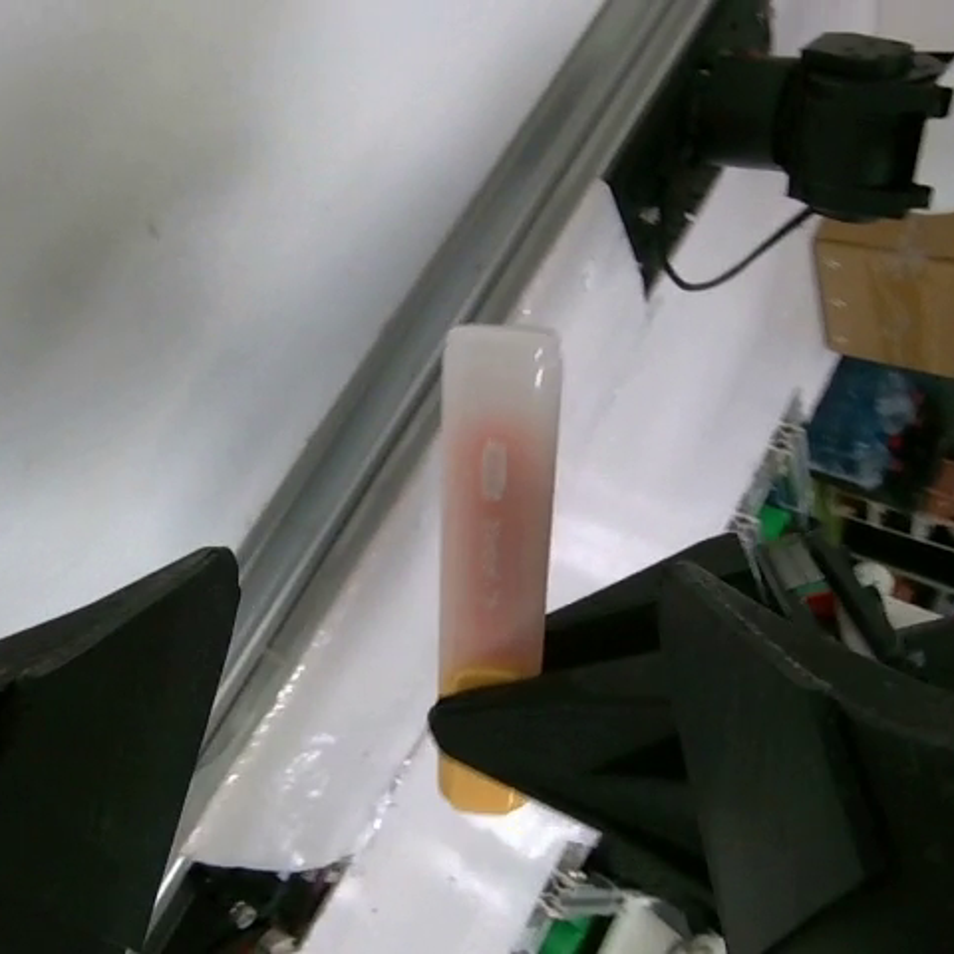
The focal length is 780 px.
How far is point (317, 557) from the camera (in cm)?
36.5
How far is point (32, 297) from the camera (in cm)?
22.9
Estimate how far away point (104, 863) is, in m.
0.10
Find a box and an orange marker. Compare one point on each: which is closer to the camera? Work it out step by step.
Box: at (923, 289), depth ≈ 73.3 cm
Orange marker: at (503, 372), depth ≈ 15.1 cm
Compare the depths: 15.1 < 73.3
Closer: orange marker
